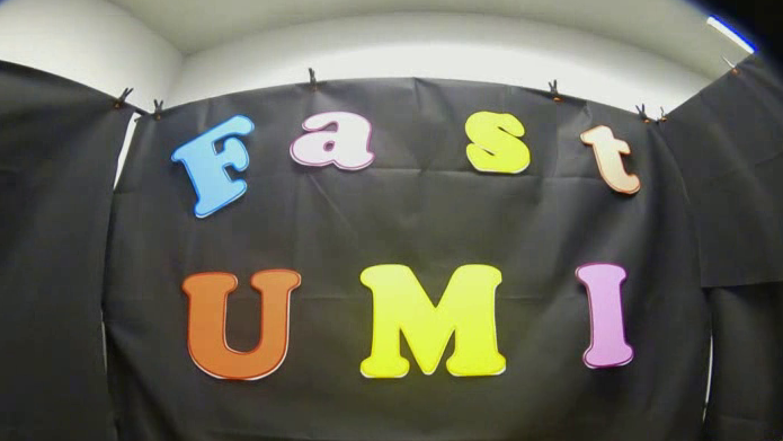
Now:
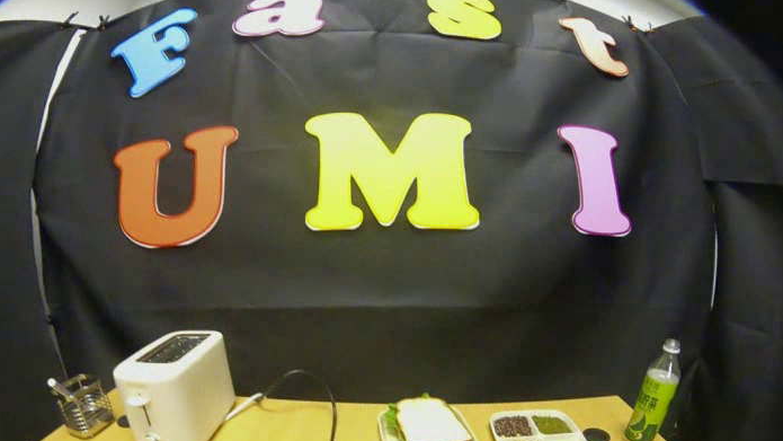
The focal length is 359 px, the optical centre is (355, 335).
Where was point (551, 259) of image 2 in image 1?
[564, 392]
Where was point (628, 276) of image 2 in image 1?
[631, 391]
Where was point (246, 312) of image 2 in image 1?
out of view
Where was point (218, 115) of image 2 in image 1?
[280, 254]
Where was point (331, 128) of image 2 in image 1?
[383, 280]
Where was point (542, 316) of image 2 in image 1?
[556, 439]
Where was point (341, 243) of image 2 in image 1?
[390, 388]
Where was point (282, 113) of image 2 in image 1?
[339, 259]
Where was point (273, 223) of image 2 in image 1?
[331, 368]
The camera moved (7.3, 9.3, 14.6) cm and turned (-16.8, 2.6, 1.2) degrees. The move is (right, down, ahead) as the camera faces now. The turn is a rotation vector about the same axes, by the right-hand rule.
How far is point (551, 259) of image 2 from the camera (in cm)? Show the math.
In image 1: (564, 392)
Lens distortion: too large to triangulate
Estimated depth ≈ 65.8 cm
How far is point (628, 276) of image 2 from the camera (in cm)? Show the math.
In image 1: (631, 391)
Lens distortion: too large to triangulate
Estimated depth ≈ 62.3 cm
